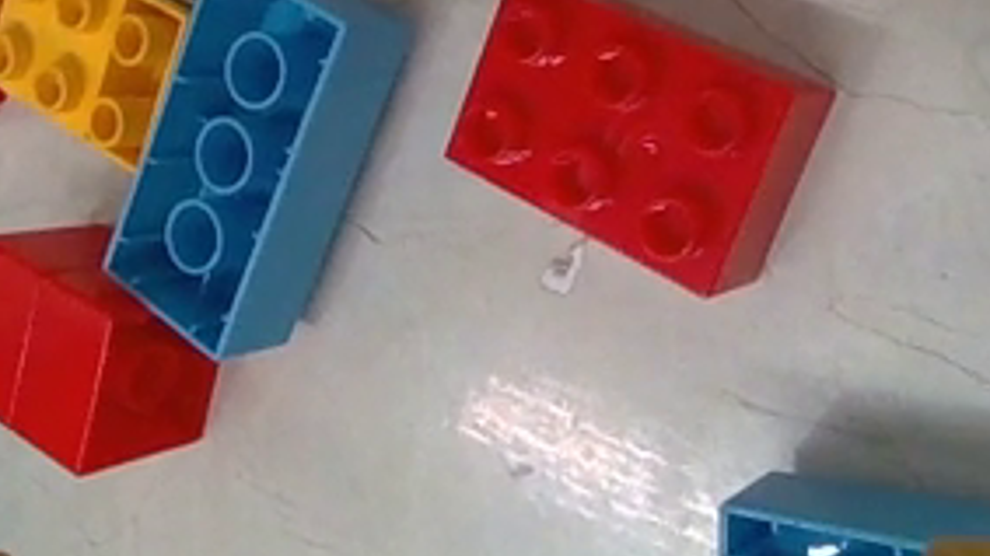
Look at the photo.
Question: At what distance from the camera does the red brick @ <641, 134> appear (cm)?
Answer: 19.6 cm

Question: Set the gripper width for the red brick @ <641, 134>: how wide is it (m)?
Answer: 0.033 m

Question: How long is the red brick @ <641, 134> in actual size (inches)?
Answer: 2.0 in

